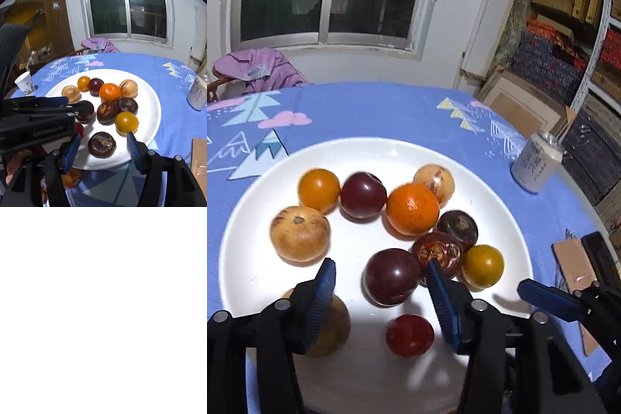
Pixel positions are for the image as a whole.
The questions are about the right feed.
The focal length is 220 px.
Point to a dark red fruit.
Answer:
[391, 275]

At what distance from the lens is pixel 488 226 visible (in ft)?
0.717

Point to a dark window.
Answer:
(327,9)

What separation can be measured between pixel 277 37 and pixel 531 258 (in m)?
1.465

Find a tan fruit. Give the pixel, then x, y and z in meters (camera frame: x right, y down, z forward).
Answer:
(331,326), at (-0.042, 0.065, 0.098)

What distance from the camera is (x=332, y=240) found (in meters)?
0.170

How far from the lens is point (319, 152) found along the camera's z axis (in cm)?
20.0

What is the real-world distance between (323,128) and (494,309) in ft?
1.023

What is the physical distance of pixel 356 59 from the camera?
996mm

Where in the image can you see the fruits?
(412,209)

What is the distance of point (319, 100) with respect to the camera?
0.337 metres

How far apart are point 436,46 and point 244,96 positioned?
1.200 m

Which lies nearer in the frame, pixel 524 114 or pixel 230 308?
pixel 230 308

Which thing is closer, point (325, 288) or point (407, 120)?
point (325, 288)

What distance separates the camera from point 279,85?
24.89 inches

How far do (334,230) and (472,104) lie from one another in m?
0.487

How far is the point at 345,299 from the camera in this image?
143 mm

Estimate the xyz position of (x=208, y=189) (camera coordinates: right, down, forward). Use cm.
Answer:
(-23.3, -2.2, 16.6)

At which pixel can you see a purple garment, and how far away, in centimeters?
[260,69], 58.7 centimeters

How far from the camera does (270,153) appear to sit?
228mm

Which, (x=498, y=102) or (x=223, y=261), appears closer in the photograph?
(x=223, y=261)

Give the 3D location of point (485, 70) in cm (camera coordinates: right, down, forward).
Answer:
(54.3, -94.6, 125.4)

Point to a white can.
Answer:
(537,162)
